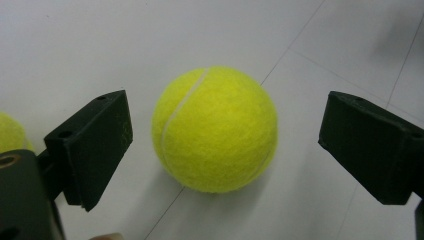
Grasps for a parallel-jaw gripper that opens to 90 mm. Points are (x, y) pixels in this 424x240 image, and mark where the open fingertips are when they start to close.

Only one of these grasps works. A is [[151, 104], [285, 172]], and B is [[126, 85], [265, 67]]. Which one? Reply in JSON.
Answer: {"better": "A", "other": "slips"}

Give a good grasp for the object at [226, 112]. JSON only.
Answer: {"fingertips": [[137, 121], [292, 156]]}

